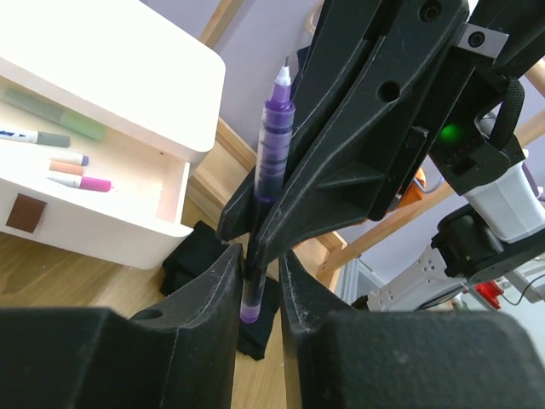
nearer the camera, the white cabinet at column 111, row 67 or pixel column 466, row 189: Pixel column 466, row 189.
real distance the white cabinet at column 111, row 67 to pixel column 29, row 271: 28 centimetres.
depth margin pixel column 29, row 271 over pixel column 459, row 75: 28 centimetres.
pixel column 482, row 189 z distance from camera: 35 centimetres.
